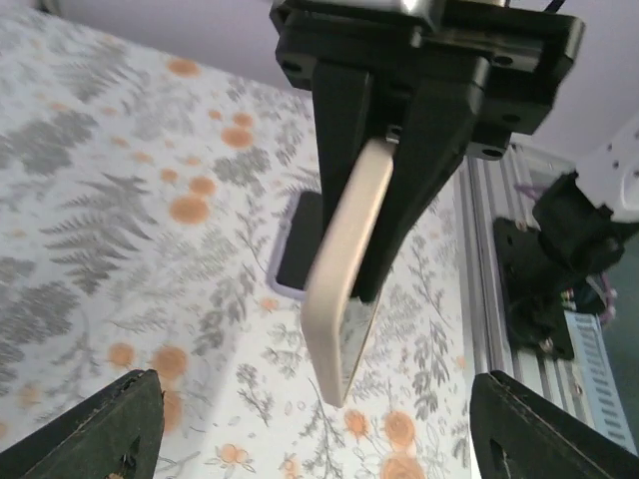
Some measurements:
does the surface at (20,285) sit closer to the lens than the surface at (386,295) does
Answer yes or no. Yes
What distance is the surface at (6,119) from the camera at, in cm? Approx. 48.2 centimetres
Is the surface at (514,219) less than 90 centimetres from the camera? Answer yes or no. Yes
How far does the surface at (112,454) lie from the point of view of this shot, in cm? Approx. 7.3 centimetres
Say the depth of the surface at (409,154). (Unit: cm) Approx. 13.9 centimetres
